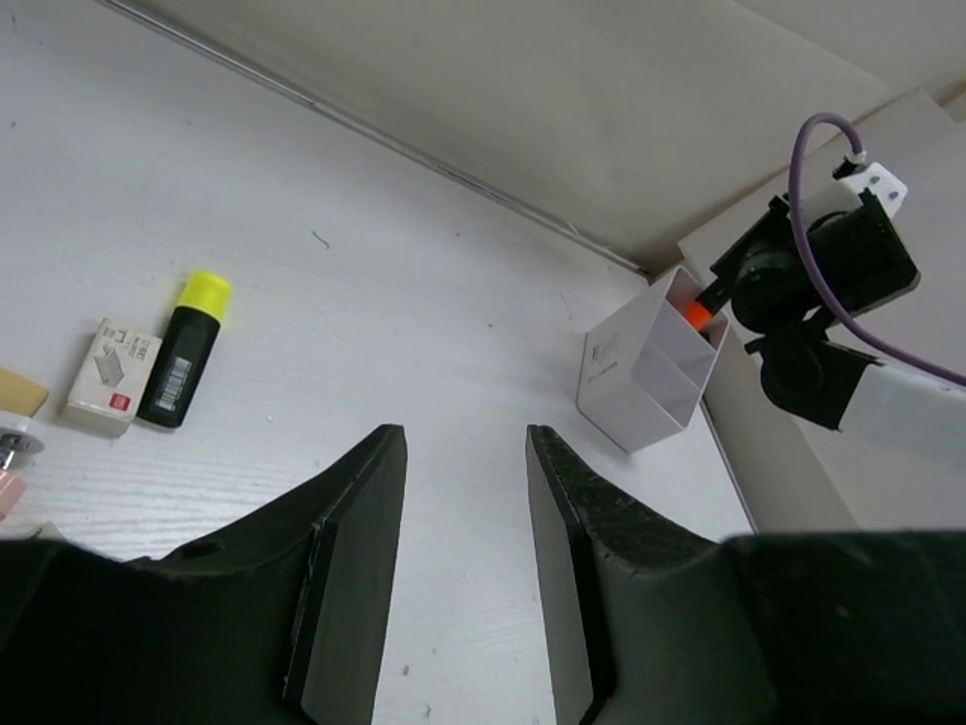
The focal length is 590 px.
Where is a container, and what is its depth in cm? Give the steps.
Location: (652, 370)
Endpoints: (586, 417), (698, 333)
Size in the image = sqrt((698 - 586)^2 + (417 - 333)^2) = 140 px
True size ≈ 15.6 cm
Depth = focal length * true size / size in the image = 590 * 15.6 / 140 = 65.7 cm
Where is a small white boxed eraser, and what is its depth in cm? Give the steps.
Location: (116, 378)
Endpoints: (93, 428), (130, 327)
Size in the image = sqrt((130 - 93)^2 + (428 - 327)^2) = 108 px
True size ≈ 5.8 cm
Depth = focal length * true size / size in the image = 590 * 5.8 / 108 = 31.7 cm
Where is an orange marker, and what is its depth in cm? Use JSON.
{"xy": [695, 313], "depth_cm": 64.7}
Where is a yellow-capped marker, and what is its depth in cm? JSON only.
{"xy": [184, 355], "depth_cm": 33.4}
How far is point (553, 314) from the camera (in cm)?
68.2
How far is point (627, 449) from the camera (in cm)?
63.6
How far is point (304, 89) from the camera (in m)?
0.583
